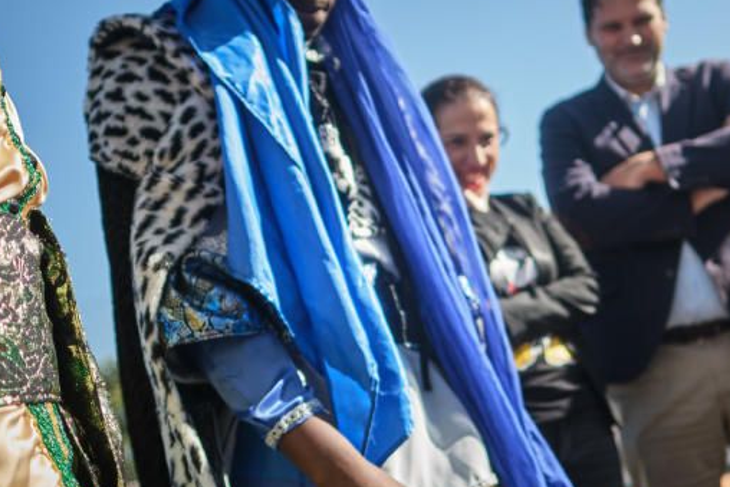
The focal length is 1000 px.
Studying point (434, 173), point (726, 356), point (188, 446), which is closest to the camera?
point (188, 446)

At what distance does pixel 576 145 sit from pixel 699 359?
973mm

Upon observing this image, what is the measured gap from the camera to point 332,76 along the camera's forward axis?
238 centimetres

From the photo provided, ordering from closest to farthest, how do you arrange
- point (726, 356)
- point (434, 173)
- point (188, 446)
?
1. point (188, 446)
2. point (434, 173)
3. point (726, 356)

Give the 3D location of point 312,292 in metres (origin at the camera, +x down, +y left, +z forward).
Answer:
(0.09, 0.10, 1.92)

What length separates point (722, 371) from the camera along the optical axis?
342cm

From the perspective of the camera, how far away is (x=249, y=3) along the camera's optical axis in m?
2.22

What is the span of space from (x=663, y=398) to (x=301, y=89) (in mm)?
1998

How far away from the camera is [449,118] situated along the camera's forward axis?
3.84m

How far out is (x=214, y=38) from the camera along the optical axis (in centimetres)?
210

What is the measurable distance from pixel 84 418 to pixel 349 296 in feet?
1.71

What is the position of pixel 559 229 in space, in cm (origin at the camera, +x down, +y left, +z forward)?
(-5, -72, 367)

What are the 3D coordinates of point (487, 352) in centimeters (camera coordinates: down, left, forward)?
(25, -29, 232)

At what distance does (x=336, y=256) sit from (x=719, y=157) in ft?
6.94

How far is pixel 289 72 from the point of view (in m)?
2.14

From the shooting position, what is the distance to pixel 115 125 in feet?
6.78

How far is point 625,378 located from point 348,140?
169cm

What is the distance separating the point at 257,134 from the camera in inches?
80.1

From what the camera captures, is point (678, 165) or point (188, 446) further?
point (678, 165)

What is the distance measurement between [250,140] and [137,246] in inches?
12.0

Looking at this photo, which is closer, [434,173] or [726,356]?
[434,173]

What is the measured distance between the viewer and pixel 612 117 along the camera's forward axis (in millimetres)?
3906

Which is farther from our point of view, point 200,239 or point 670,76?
point 670,76
